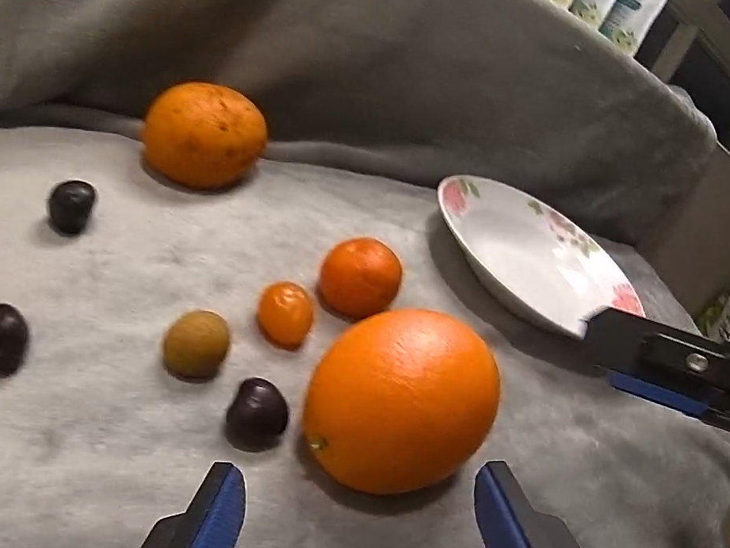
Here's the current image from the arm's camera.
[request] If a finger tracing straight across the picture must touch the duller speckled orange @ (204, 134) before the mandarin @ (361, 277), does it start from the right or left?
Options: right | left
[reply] left
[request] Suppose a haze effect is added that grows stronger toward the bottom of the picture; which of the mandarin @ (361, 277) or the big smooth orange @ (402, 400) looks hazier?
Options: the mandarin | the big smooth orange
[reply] the big smooth orange
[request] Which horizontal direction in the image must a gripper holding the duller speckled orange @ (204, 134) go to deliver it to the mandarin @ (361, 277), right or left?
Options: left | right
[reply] right
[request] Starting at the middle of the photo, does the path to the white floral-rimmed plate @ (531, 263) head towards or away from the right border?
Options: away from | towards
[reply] towards
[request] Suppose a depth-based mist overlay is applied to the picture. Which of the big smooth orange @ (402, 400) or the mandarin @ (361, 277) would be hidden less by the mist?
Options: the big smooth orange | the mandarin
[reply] the big smooth orange
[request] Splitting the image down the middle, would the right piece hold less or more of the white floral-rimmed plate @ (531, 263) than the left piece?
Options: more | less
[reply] more
